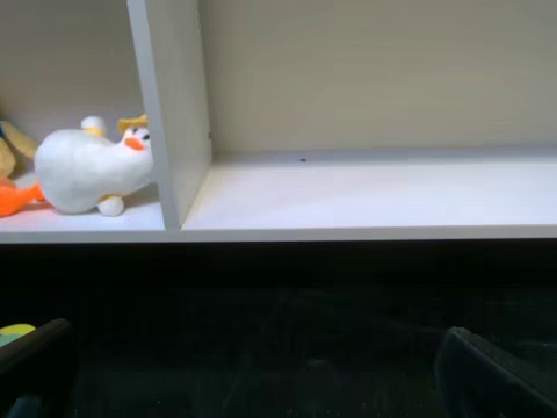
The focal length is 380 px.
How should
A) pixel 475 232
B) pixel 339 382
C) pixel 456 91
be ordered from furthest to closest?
pixel 456 91 > pixel 475 232 > pixel 339 382

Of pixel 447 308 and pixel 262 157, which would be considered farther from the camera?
pixel 262 157

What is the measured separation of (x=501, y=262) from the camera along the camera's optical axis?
0.392 m

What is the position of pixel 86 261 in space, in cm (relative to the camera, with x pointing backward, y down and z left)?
(-42.1, 6.0, 22.0)

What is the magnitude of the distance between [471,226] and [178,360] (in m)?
0.258

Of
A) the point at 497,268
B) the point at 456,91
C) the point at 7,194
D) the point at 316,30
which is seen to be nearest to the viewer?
the point at 7,194

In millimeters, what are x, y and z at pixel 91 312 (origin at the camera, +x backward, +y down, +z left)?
(-346, 98, 176)

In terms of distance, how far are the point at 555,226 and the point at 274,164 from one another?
10.61 inches

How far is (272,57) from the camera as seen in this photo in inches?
16.63

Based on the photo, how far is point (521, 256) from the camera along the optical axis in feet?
1.303

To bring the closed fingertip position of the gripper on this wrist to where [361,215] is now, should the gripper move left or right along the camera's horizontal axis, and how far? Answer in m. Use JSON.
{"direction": "right", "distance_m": 0.075}

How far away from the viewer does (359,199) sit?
361 millimetres

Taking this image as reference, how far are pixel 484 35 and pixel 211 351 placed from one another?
42.8 centimetres

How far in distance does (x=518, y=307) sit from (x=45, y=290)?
17.71 inches

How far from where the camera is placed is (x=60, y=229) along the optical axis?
312 millimetres

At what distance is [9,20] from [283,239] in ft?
1.227

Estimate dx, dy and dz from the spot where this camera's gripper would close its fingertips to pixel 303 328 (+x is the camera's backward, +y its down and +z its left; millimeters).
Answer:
(-225, 70, -26)

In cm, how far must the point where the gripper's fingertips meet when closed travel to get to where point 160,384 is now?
22.0

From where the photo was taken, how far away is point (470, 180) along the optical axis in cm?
39.5

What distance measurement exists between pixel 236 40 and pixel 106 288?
0.976 feet

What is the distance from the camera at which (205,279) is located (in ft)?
1.267

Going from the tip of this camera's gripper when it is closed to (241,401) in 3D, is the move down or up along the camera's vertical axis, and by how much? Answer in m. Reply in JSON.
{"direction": "down", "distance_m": 0.104}

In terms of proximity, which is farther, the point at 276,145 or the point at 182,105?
the point at 276,145

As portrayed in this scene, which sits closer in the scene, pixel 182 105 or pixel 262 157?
pixel 182 105

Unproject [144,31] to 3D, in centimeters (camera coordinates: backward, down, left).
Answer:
(-25.5, -12.1, 9.2)

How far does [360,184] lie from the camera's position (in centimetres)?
39.1

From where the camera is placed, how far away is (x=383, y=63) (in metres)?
0.431
